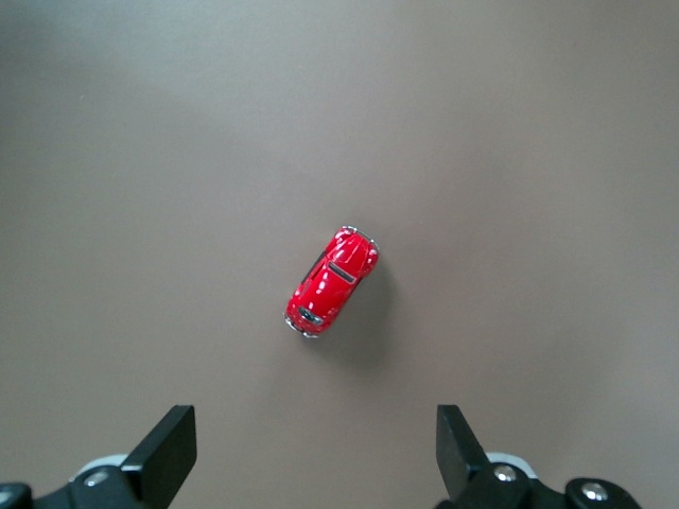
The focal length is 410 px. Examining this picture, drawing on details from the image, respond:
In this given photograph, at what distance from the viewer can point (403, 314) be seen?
1.360ft

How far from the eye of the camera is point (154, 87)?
375 millimetres

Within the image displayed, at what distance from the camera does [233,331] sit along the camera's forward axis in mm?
406

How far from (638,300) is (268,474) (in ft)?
1.404

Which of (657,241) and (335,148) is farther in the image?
(657,241)

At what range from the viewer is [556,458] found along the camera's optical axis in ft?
1.452

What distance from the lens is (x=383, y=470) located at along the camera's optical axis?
16.99 inches

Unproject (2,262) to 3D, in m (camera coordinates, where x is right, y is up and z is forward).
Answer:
(-0.320, -0.003, 0.383)

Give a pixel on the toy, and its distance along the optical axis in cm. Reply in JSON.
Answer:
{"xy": [331, 279], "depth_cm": 36.6}

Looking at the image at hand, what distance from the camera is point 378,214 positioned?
1.318 ft

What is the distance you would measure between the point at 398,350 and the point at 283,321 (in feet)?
0.392

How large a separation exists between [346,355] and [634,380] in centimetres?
31.4

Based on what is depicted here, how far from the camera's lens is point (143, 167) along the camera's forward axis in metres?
0.382

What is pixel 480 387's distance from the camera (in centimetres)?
42.8

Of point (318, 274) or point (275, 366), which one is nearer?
point (318, 274)

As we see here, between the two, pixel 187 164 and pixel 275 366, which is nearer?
pixel 187 164

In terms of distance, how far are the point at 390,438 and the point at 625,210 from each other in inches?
13.29

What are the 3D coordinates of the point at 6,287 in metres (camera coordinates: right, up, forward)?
(-0.318, -0.027, 0.386)
